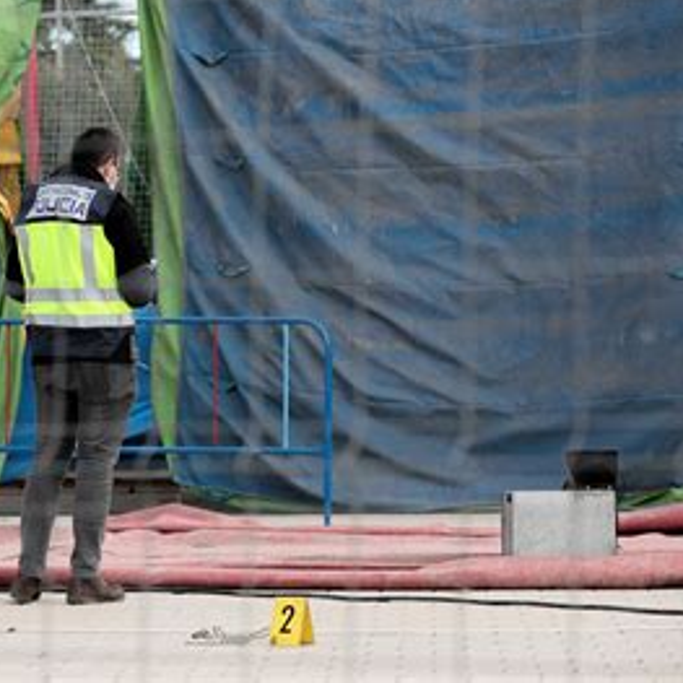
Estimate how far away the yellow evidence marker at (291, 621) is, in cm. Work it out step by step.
Opposite edges: (291, 597), (291, 646)
Physical size across the line of sight ~ 12.7 cm
Size in pixels = 646 - 597 = 49 px
Focal length ~ 4710 px
Distance from the camera = focal length * physical size / size in pixels = 4710 * 12.7 / 49 = 1220.8 cm
